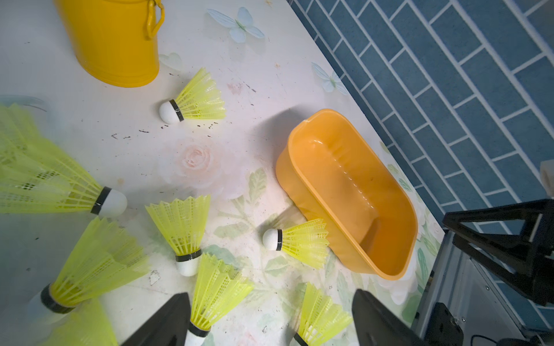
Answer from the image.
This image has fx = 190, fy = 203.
Operator: How far to the left or right of where the gripper is pointing is the bracketed shuttlecock seen at 222,289 in mm? Tell me briefly.
Robot: I'd say 46 mm left.
Operator: What's the approach-axis offset to the orange storage box seen at 337,182 from the fingertips in mm? Tell me briefly.
Robot: That'd be 267 mm.
Operator: left or right of the gripper, the orange storage box seen at 337,182? Tell me briefly.
Robot: I'm going with right.
Operator: The stray shuttlecock seen at 301,240 on the left side of the tool? (yes/no)
Robot: No.
